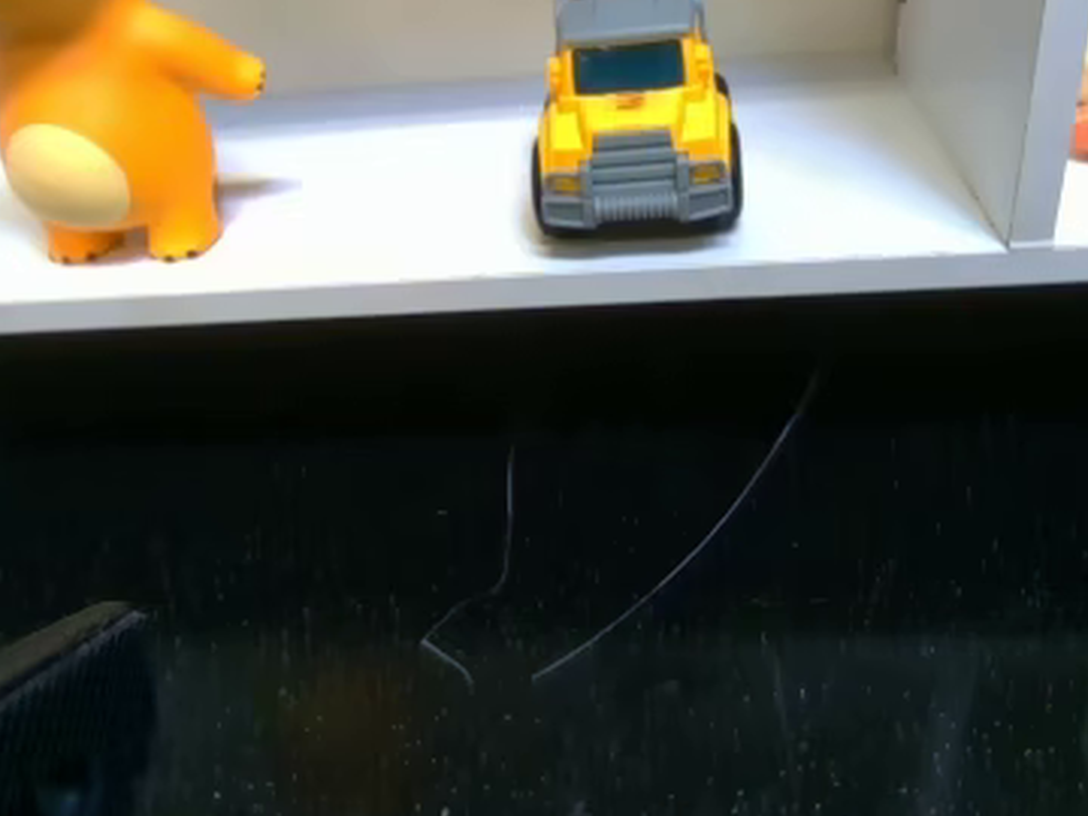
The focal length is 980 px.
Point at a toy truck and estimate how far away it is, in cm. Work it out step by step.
Pixel: (636, 152)
Opposite edges: (549, 98), (727, 90)
Apparent span = √((727 - 549)² + (98 - 90)²) = 178 px
Real span ≈ 5.3 cm
Depth = focal length · real span / apparent span = 980 · 5.3 / 178 = 29.2 cm
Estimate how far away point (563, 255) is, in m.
0.308
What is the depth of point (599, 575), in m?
0.317
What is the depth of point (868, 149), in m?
0.353
